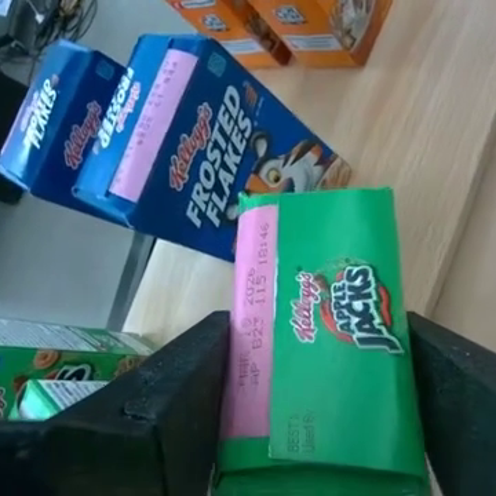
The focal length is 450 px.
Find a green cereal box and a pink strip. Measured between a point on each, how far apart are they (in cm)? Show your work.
Green cereal box: at (325, 331), depth ≈ 9.1 cm
Pink strip: at (245, 364), depth ≈ 9.1 cm
Difference across the image ≈ 1.8 cm
Depth difference = 9.1 − 9.1 = 0.0 cm
Total distance = √(difference across the image² + depth difference²) = √(1.8² + 0.0²) = 1.8 cm
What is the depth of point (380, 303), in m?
0.093
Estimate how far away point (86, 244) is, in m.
1.907
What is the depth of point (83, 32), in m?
2.366
